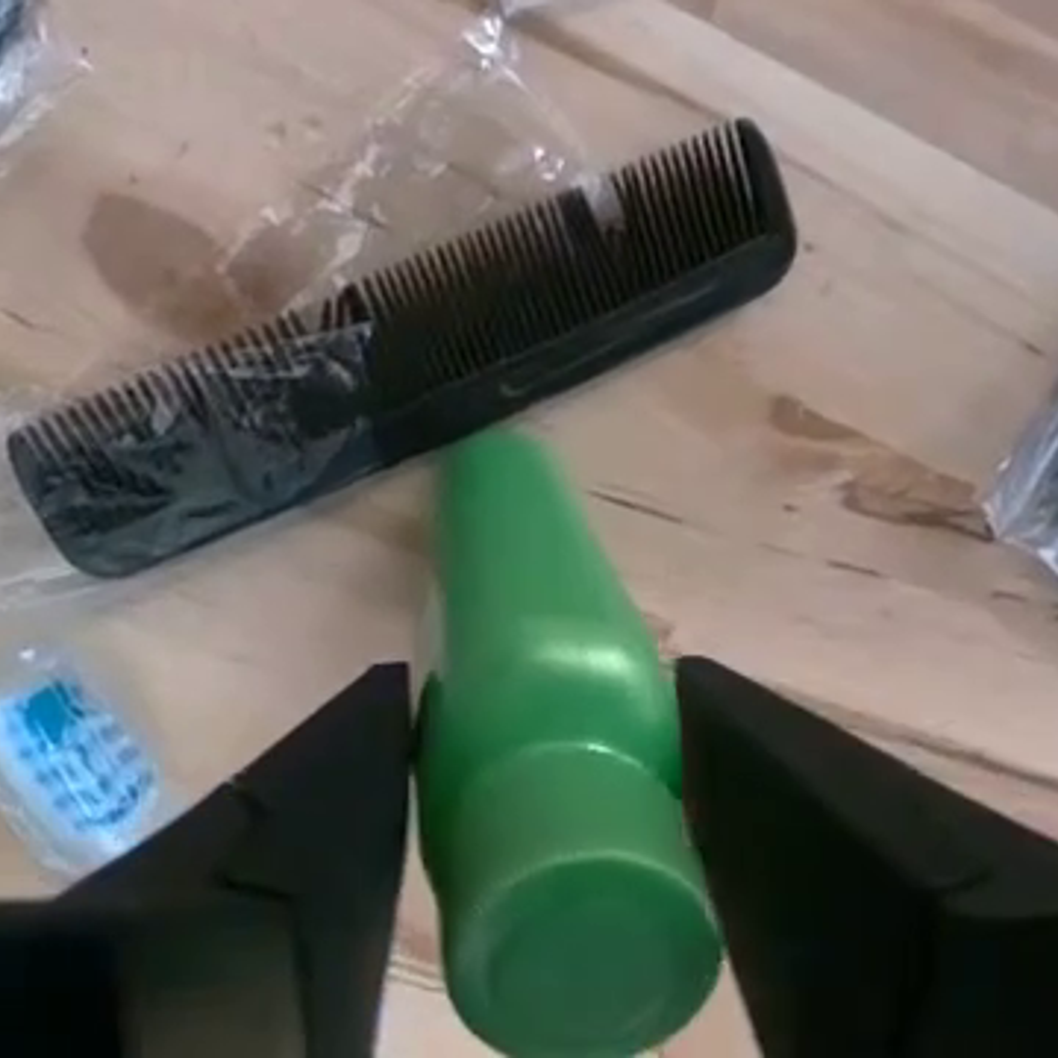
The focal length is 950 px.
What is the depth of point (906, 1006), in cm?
6.1
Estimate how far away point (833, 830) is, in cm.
6.9
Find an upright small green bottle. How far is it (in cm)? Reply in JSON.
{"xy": [542, 677], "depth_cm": 8.6}
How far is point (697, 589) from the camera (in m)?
0.172
